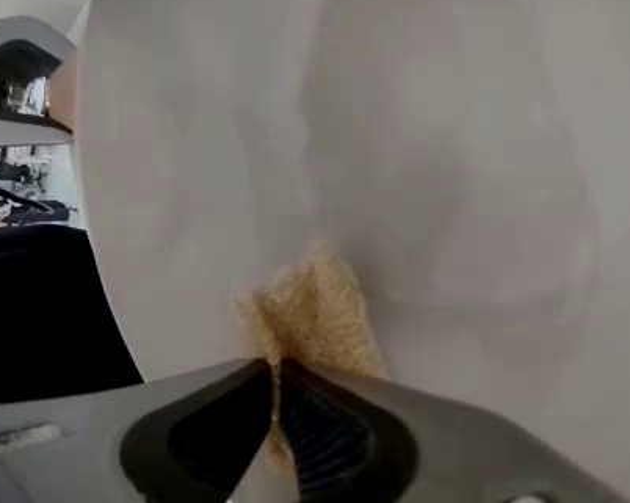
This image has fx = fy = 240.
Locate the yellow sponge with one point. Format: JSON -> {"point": [317, 311]}
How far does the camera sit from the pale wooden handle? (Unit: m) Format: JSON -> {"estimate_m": null}
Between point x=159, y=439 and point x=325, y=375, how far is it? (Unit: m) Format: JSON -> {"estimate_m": 0.053}
